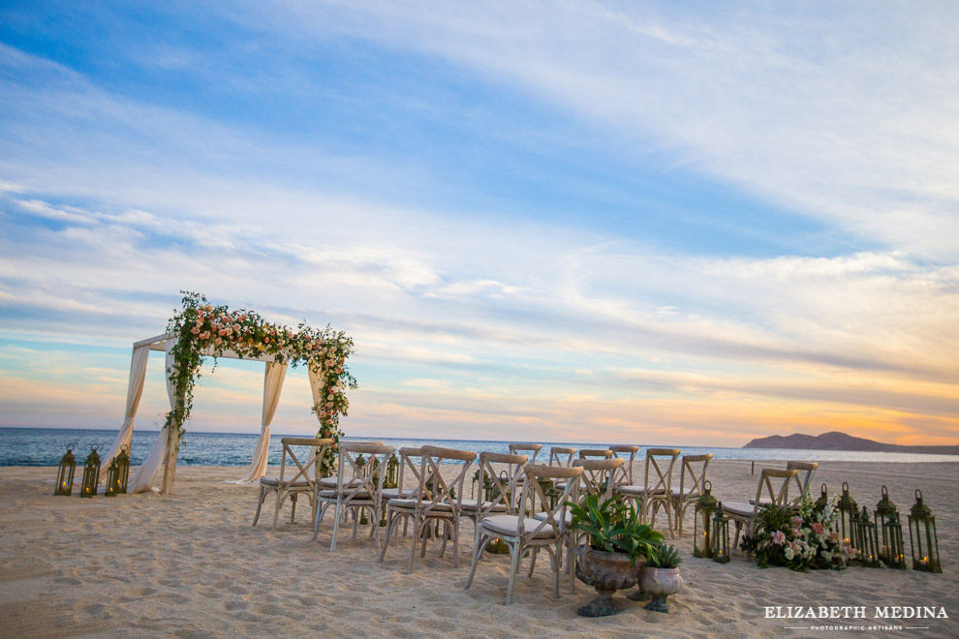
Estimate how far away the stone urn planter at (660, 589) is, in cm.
367.6
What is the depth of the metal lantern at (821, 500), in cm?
545.3
